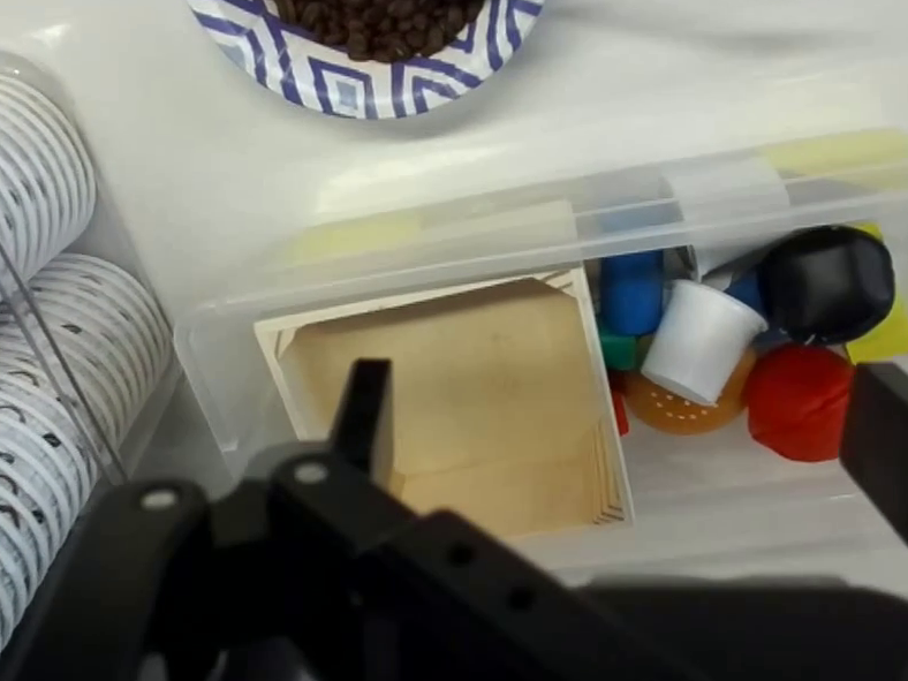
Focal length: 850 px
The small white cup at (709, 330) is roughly 1.5 inches across.
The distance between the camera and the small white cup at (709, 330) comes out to 15.0 inches.
